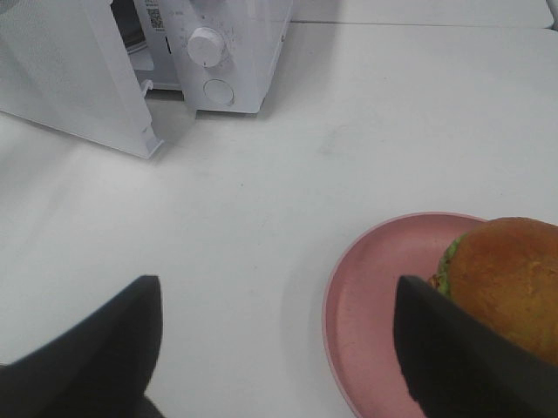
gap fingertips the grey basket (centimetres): No grey basket in this image.
